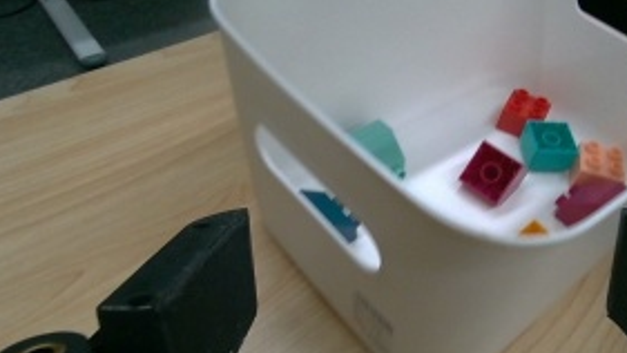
Set the gripper width for the small teal four-stud plastic brick at (550, 148): how wide is it in m? Round it.
Answer:
About 0.04 m.
The small teal four-stud plastic brick at (550, 148) — depth in m? Round it.
Answer:
About 0.34 m.
